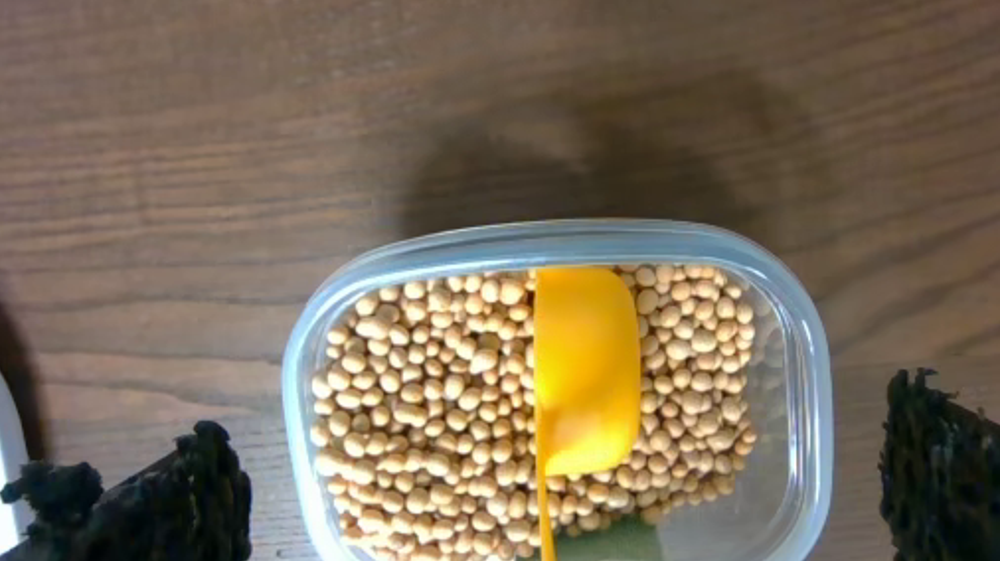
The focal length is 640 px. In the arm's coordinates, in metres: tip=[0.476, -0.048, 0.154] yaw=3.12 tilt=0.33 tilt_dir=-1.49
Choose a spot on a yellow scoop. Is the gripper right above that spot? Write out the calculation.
Yellow scoop: pixel (587, 315)
Spot straight below the gripper: (552, 315)
Offset right in the picture: about 0.011 m
Offset up in the picture: about 0.000 m
Picture right, in the arm's axes = (cos(yaw), sin(yaw)) = (cos(3.12), sin(3.12)) = (-1.000, 0.022)
Picture up, in the arm's axes = (-sin(yaw), cos(yaw)) = (-0.022, -1.000)
Move = offset right * picture right + offset up * picture up = 0.011 * (-1.000, 0.022) + 0.000 * (-0.022, -1.000) = (-0.011, 0.000) m
Goal = tip + move = (0.476, -0.048) + (-0.011, 0.000) = (0.465, -0.048) m
Length of the move = sqrt((-0.011)^2 + 0.000^2) = 0.011 m
Lined up (within 0.02 m)? 0.011 < 0.02, so yes
